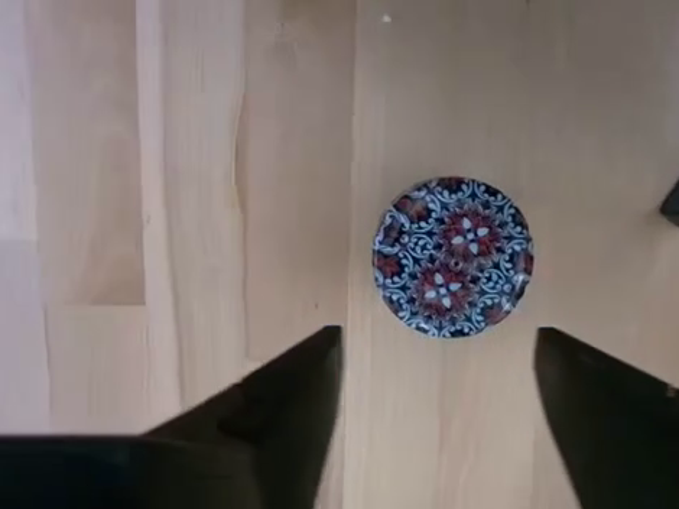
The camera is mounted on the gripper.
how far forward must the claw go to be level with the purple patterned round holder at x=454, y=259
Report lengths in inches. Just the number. 2.7
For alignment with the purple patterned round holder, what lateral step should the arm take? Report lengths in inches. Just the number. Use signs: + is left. -0.5
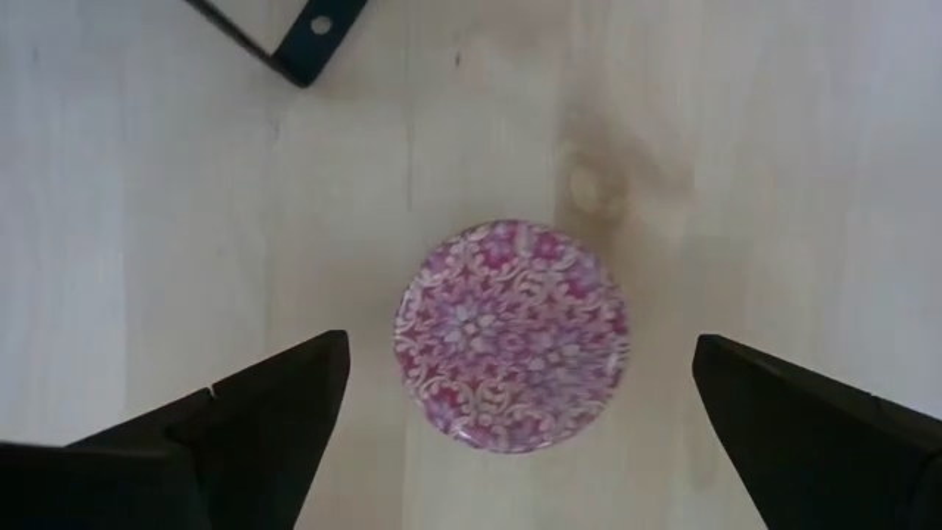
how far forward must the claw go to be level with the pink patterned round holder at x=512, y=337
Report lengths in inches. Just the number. 0.5
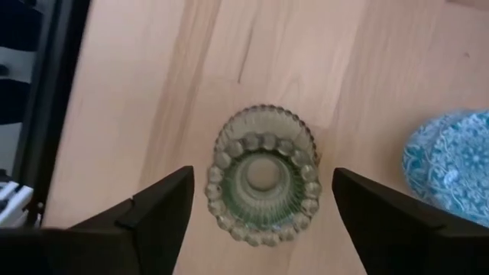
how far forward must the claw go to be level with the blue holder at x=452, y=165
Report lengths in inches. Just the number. 0.6
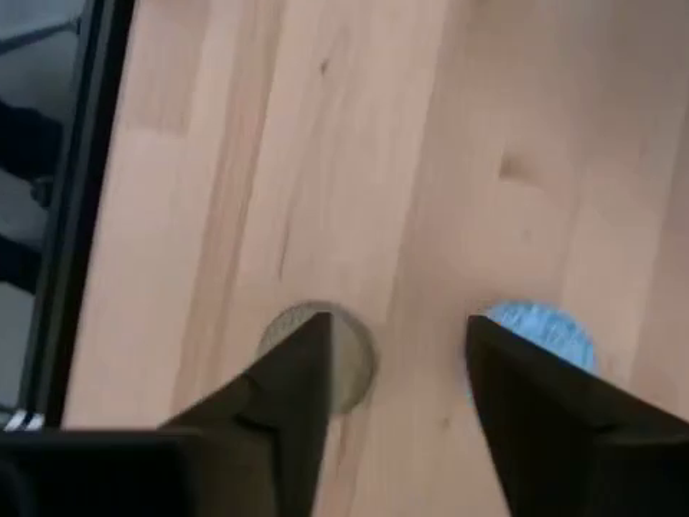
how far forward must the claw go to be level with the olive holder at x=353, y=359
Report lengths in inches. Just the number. 5.4
